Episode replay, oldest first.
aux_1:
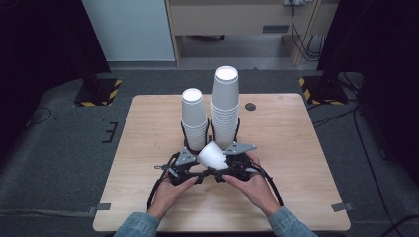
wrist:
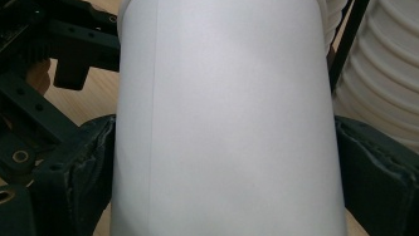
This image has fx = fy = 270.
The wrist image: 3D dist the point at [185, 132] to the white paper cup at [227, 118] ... 0.01 meters
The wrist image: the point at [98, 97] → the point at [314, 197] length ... 0.24 meters
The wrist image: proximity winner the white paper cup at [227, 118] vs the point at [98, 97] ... The white paper cup at [227, 118]
